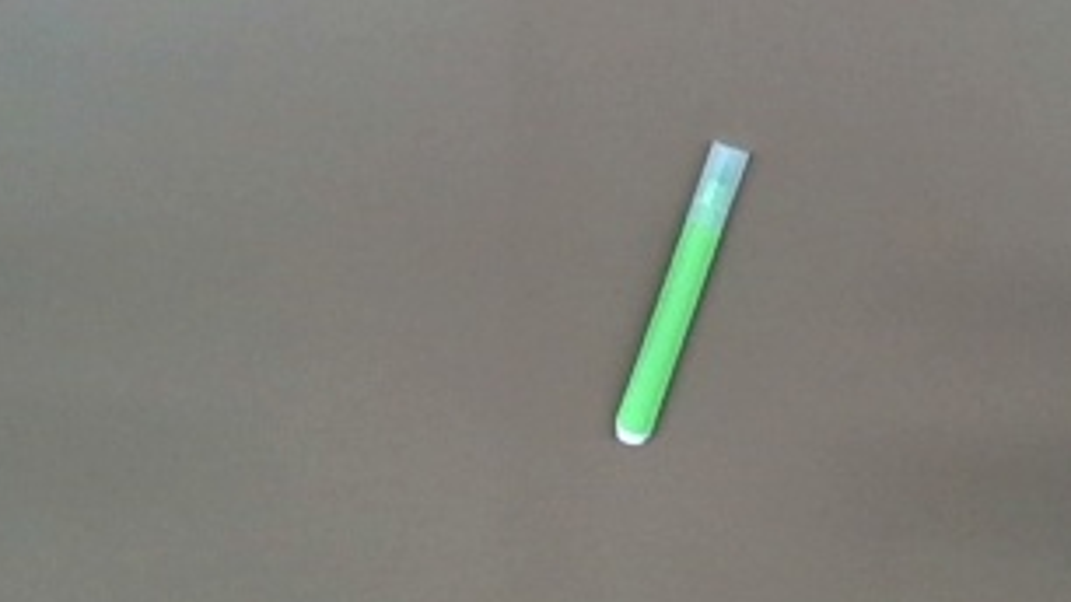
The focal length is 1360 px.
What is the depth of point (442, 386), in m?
0.58
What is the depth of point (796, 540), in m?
0.59
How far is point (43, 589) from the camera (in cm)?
59.9
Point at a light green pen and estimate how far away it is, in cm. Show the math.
Pixel: (722, 169)
Edges: (628, 443), (730, 149)
Size in pixels = √((730 − 628)² + (443 − 149)²) = 311 px
Real size ≈ 13.1 cm
Depth = focal length × real size / size in pixels = 1360 × 13.1 / 311 = 57.3 cm
